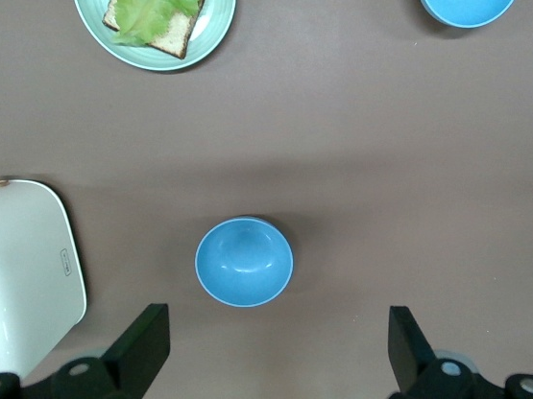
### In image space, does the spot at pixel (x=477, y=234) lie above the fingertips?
yes

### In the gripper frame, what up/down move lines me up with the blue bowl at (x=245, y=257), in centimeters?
down: 10.0 cm

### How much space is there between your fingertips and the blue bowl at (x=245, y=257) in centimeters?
41.0 cm

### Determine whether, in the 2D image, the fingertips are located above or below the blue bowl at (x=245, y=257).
below

